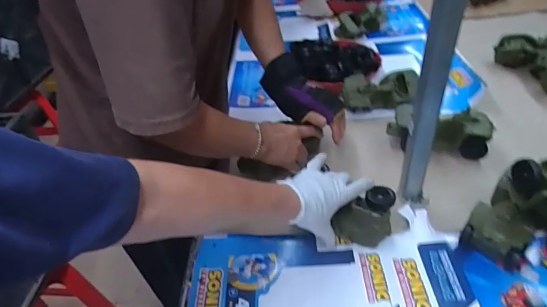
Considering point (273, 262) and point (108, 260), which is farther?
point (108, 260)

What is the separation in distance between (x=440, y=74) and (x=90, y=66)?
1.508 feet

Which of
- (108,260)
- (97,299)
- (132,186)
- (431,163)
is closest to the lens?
(132,186)

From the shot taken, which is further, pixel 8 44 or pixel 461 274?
pixel 8 44

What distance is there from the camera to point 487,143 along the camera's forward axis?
707mm

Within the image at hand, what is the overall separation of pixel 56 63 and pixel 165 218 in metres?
0.326

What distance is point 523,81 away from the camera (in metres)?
0.929

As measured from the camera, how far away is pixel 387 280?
0.553m

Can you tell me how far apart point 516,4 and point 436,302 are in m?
1.212

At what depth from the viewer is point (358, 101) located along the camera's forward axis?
2.778ft

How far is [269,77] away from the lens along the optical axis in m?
0.751

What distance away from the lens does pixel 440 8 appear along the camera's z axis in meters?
0.451

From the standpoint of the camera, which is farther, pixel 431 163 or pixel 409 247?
pixel 431 163

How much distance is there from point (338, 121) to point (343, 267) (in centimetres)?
27.1

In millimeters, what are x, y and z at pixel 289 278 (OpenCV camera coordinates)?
(23, 185, 563)

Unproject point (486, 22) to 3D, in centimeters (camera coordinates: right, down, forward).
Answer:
(66.7, -41.2, 119.4)

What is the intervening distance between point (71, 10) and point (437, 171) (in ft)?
2.176

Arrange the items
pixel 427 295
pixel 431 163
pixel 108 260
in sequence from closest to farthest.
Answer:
pixel 427 295 < pixel 431 163 < pixel 108 260

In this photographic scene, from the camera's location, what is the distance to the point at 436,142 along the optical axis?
74.6cm

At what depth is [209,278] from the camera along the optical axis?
580 mm

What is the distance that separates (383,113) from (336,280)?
446mm

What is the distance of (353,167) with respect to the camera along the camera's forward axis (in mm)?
808

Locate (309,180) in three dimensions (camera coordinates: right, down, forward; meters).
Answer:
(0.052, 0.039, 0.556)
